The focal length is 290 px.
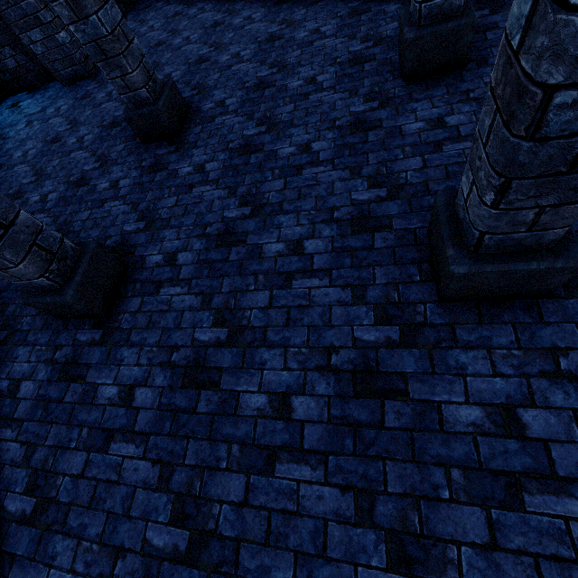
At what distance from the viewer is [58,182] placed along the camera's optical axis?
16.3ft

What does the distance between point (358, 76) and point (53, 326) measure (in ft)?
16.6

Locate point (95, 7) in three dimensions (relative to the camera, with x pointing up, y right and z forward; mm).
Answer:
(3240, -2231, 3328)

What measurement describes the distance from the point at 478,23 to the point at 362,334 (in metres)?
4.58

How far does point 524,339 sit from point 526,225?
35.1 inches

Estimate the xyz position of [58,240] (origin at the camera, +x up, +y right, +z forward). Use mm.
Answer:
(467, -2230, 2793)

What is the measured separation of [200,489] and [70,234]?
390 centimetres

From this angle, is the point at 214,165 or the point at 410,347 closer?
the point at 410,347

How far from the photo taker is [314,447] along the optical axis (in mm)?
2059

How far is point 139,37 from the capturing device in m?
7.43

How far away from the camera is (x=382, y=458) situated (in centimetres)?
192

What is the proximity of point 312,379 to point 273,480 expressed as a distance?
0.74 m

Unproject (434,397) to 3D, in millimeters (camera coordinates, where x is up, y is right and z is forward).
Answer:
(-753, 1009, 1999)

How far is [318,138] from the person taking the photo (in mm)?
3625

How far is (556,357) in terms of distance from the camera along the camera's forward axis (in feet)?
6.29

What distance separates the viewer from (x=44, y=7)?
5.95 meters

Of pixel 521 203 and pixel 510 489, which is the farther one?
pixel 510 489

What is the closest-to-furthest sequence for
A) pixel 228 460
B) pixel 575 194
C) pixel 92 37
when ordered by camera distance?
pixel 575 194 → pixel 228 460 → pixel 92 37

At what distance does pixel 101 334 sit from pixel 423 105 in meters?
4.46

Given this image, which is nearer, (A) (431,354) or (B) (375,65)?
(A) (431,354)

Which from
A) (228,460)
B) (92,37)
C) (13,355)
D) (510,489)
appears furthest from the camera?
(92,37)

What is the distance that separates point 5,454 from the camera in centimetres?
273

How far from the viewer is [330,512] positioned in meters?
1.86
